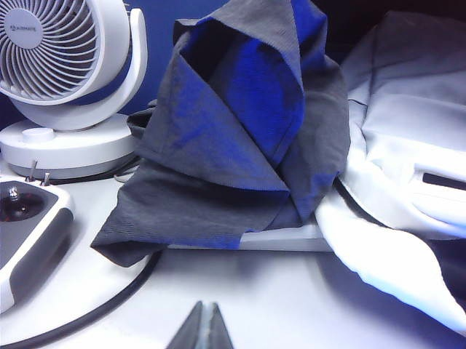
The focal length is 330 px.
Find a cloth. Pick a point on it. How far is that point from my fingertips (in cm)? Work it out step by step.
Where the fingertips would meet: at (206, 307), depth ≈ 9.5 cm
Cloth: at (243, 149), depth ≈ 27.9 cm
Ahead = object depth - fingertip depth = 27.9 - 9.5 = 18.4 cm
Right of the fingertips ≈ 1.3 cm
Down from the fingertips ≈ -6.0 cm
Total distance = √(ahead² + right² + down²) = √(18.4² + 1.3² + (-6.0)²) = 19.4 cm
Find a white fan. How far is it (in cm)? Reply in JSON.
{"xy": [65, 47], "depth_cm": 41.4}
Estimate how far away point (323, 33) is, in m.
0.305
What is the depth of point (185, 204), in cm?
29.6
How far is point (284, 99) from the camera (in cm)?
27.0
